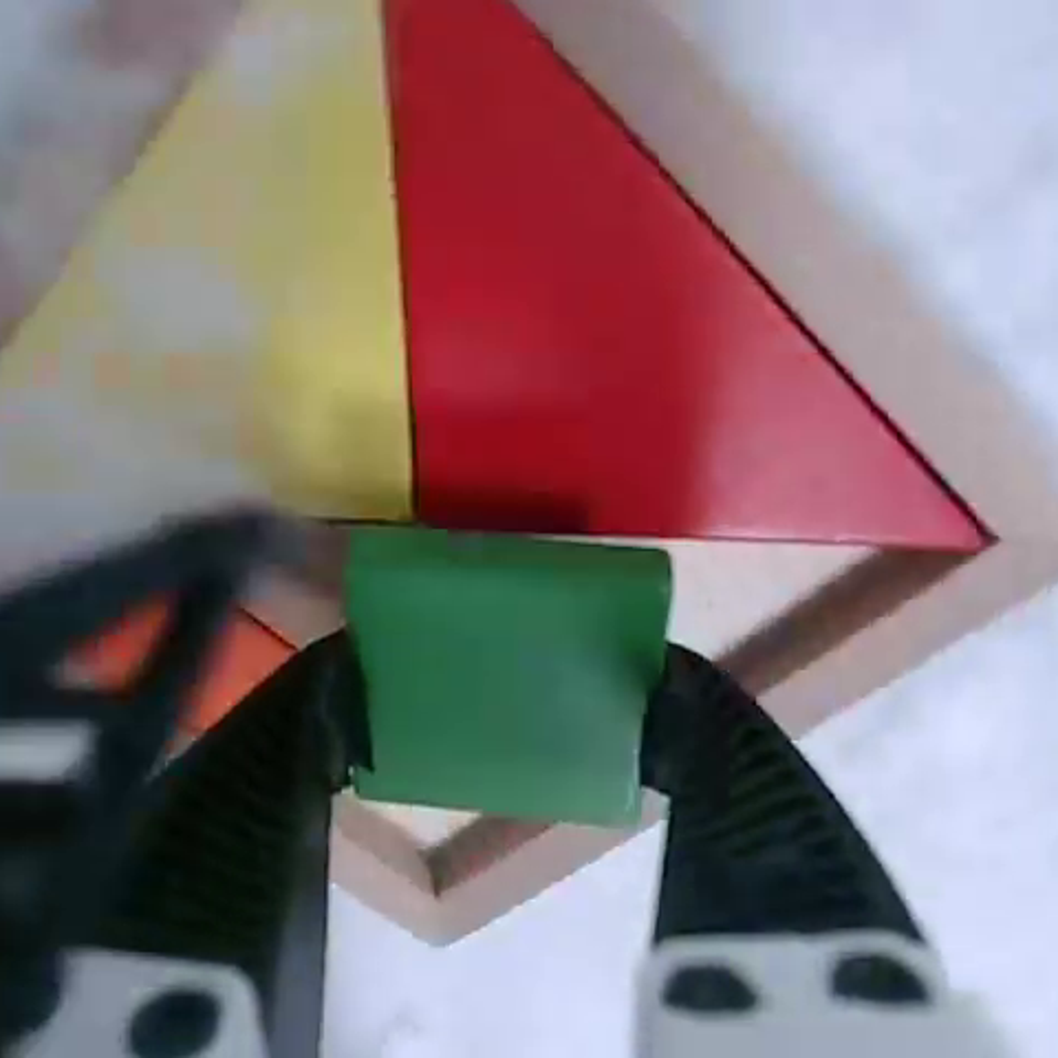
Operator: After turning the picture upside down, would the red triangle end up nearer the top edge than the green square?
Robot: no
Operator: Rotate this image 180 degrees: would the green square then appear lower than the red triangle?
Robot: no
